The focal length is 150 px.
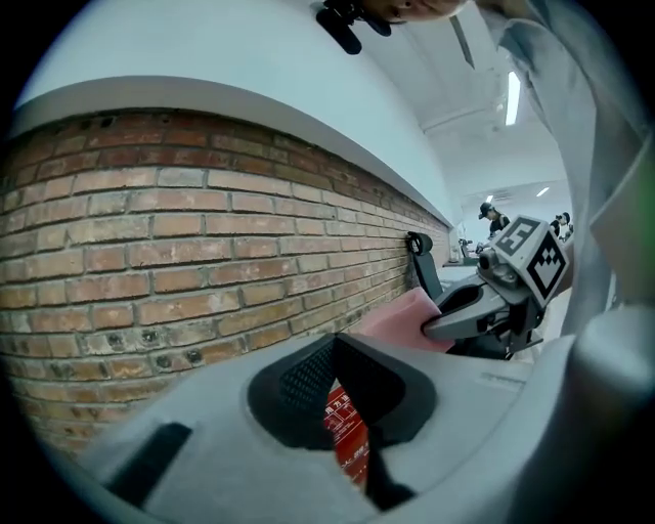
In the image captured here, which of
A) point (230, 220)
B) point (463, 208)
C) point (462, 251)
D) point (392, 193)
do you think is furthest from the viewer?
point (463, 208)

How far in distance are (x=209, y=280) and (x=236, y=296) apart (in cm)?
7.3

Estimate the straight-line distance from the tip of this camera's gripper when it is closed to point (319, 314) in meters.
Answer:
0.405

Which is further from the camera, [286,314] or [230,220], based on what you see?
[286,314]

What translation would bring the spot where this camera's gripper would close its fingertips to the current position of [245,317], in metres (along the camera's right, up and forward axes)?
(-0.219, -0.089, 0.229)

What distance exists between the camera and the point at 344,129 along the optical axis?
41.8 centimetres

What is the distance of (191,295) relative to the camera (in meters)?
0.264

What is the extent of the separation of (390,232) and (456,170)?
338.3 cm

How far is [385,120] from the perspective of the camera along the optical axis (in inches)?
27.48

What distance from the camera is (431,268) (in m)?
1.004

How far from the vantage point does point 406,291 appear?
0.979 metres

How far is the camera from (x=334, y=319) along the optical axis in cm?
53.3

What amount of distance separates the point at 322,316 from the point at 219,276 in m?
0.335

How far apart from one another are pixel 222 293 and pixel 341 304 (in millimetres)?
393

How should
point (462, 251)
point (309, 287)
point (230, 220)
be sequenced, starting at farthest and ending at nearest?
1. point (462, 251)
2. point (309, 287)
3. point (230, 220)

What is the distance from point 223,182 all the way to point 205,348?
1.310 feet

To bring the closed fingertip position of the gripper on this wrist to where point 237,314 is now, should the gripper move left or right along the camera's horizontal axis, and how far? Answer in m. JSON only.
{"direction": "left", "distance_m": 0.232}

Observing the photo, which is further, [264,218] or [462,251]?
[462,251]

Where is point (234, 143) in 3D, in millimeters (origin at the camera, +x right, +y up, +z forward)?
(-266, 324, 326)

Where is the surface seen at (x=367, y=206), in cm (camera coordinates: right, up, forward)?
(18.2, 26.6, 72.4)

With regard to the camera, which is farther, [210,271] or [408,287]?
[408,287]

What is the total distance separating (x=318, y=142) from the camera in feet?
1.478

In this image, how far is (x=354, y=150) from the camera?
505 mm

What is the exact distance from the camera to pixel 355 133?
0.460 meters

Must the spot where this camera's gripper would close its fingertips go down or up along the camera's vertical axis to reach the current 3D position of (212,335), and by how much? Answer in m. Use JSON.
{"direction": "down", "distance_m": 0.119}

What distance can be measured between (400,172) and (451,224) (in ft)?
8.499

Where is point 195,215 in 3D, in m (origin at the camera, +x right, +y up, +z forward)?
(-0.304, 0.101, 0.275)
